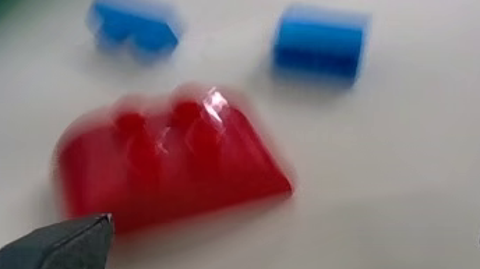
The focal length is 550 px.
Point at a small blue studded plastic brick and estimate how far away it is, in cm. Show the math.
Position in the image: (123, 18)
Opposite edges: (91, 13), (178, 36)
Apparent size = sqrt((178 - 91)**2 + (36 - 13)**2) = 90 px
True size ~ 3.5 cm
Distance = focal length * true size / apparent size = 550 * 3.5 / 90 = 21.4 cm
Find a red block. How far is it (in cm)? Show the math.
Position in the image: (163, 162)
Opposite edges: (58, 183), (259, 135)
Apparent size = sqrt((259 - 58)**2 + (183 - 135)**2) = 207 px
True size ~ 5.7 cm
Distance = focal length * true size / apparent size = 550 * 5.7 / 207 = 15.1 cm
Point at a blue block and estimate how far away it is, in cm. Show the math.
Position in the image: (318, 41)
Opposite edges: (276, 35), (362, 48)
Apparent size = sqrt((362 - 276)**2 + (48 - 35)**2) = 87 px
True size ~ 3.1 cm
Distance = focal length * true size / apparent size = 550 * 3.1 / 87 = 19.6 cm
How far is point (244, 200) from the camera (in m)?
0.16
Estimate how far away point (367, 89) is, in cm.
19.9
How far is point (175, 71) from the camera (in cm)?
20.7
